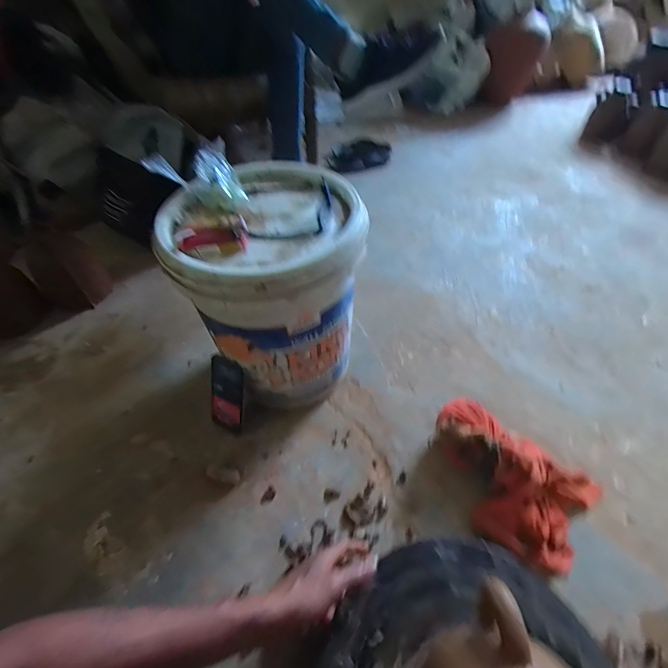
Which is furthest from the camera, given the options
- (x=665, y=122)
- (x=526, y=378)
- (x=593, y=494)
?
(x=665, y=122)

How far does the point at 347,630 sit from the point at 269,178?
0.671 meters

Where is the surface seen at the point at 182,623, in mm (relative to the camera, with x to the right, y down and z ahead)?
(-153, 293, 351)

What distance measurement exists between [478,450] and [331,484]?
26.1 cm

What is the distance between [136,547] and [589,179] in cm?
171.3

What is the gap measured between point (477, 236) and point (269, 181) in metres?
0.731

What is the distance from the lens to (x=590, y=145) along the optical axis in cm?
146.8

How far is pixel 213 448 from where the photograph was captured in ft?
2.163

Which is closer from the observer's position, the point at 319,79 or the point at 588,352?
the point at 588,352

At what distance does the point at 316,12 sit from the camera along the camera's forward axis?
0.812 m

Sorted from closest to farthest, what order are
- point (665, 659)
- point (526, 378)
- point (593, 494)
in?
point (665, 659)
point (593, 494)
point (526, 378)

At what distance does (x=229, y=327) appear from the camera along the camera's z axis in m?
0.513

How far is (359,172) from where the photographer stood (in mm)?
1336

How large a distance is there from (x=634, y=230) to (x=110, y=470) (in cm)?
149.9

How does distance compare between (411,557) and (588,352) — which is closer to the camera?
(411,557)

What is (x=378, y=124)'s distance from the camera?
1.551 m

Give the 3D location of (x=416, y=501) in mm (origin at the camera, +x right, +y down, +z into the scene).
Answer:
(144, 292, 606)

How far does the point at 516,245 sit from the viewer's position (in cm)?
103.4

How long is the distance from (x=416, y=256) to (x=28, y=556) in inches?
41.51

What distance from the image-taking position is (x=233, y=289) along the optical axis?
0.432 metres

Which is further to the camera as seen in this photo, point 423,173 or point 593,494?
point 423,173

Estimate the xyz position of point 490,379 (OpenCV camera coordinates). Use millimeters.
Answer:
(334, 98, 739)

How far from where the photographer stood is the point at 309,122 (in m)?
1.210
